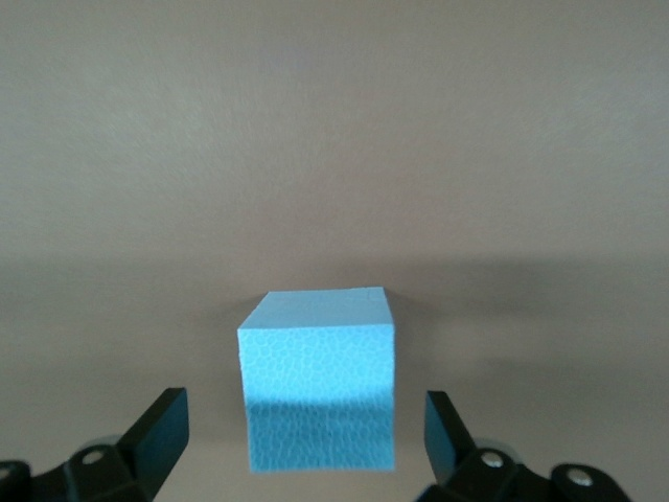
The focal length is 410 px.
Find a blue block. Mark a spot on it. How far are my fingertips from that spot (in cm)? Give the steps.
Where the fingertips would meet: pixel (310, 399), depth ≈ 16.4 cm
Blue block: pixel (317, 349), depth ≈ 14.7 cm
Ahead = object depth - fingertip depth = 14.7 - 16.4 = -1.7 cm
Right of the fingertips ≈ 0.4 cm
Down from the fingertips ≈ -2.4 cm
Straight-line distance = √(ahead² + right² + down²) = √((-1.7)² + 0.4² + (-2.4)²) = 3.0 cm
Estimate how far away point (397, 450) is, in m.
0.22
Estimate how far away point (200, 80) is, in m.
0.20
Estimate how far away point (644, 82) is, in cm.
19.3
